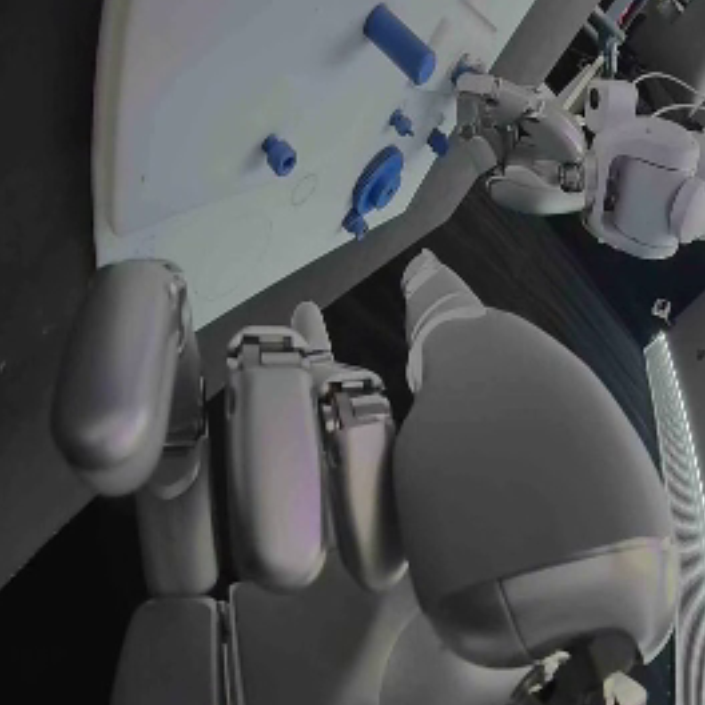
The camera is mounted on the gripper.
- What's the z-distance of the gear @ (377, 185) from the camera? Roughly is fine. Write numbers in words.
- Twelve inches
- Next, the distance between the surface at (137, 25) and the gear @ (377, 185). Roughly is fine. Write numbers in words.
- Ten inches
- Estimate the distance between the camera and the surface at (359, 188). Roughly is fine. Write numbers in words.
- Twelve inches
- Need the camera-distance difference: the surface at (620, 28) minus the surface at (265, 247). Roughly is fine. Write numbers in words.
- Twenty-eight inches
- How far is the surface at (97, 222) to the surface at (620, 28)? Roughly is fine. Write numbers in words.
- Seventy-one inches
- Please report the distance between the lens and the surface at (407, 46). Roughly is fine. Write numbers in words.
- Five inches
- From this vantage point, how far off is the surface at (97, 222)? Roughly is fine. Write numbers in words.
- Five inches
